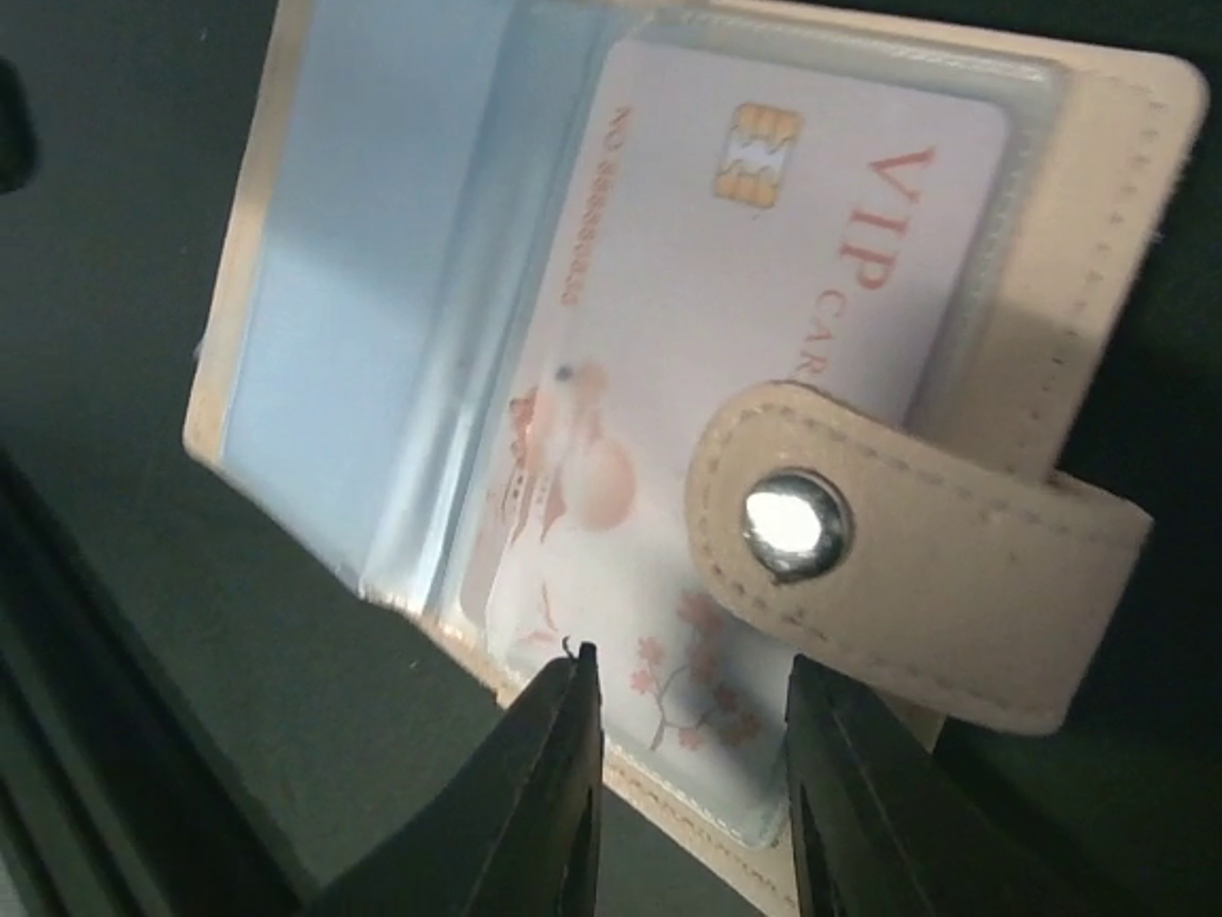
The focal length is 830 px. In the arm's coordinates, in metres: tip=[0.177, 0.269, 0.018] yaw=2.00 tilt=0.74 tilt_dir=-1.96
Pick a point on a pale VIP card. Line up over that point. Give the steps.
Pale VIP card: pixel (771, 221)
Where the gripper would land: (729, 683)
Error right in the image ~ 0.007 m
Error up in the image ~ 0.056 m
Image right, in the arm's axes = (cos(yaw), sin(yaw)) = (cos(2.00), sin(2.00)) = (-0.416, 0.909)
Image up, in the arm's axes = (-sin(yaw), cos(yaw)) = (-0.909, -0.416)
Move = error right * image right + error up * image up = 0.007 * (-0.416, 0.909) + 0.056 * (-0.909, -0.416) = (-0.054, -0.017) m
Goal = tip + move = (0.177, 0.269) + (-0.054, -0.017) = (0.123, 0.252) m
Distance to move = sqrt((-0.054)**2 + (-0.017)**2) = 0.057 m
Lined up to begin with (within 0.02 m)? 0.057 >= 0.02, so no
